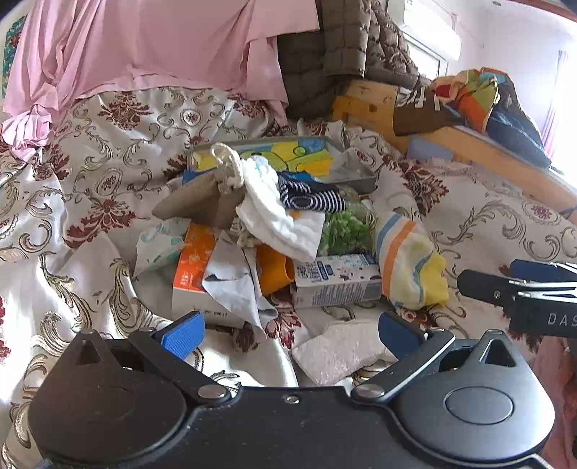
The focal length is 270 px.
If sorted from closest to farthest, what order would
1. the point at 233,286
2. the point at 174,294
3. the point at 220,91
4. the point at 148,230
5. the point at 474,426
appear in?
the point at 474,426 → the point at 174,294 → the point at 233,286 → the point at 148,230 → the point at 220,91

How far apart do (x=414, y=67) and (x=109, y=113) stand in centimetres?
108.8

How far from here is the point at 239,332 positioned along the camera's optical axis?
261 millimetres

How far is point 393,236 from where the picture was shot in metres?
0.323

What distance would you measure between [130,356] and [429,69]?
2.431 metres

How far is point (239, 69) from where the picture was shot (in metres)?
0.860

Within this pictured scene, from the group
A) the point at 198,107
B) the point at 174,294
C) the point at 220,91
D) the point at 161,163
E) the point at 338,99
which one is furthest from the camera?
the point at 338,99

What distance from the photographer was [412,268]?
0.311 m

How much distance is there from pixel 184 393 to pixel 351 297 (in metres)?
0.278

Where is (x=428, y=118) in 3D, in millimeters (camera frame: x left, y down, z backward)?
(-341, -325, -553)

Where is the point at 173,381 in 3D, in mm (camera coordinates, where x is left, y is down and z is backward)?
(32, 36, -61)

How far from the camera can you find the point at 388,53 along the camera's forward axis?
767mm

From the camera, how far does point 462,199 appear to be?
409 millimetres

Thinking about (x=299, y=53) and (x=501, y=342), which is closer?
(x=501, y=342)

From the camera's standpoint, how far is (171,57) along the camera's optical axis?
0.770 meters

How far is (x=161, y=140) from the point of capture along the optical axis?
0.567 meters

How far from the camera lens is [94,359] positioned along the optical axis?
7.0 centimetres

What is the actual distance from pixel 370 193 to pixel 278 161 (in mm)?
229

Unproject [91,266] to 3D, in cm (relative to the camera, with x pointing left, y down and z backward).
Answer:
(23.3, 2.1, -25.1)

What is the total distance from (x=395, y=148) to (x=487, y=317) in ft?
1.773

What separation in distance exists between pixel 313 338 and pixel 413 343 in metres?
0.168

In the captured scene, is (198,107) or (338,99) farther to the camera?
(338,99)

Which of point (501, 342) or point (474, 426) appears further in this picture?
point (501, 342)
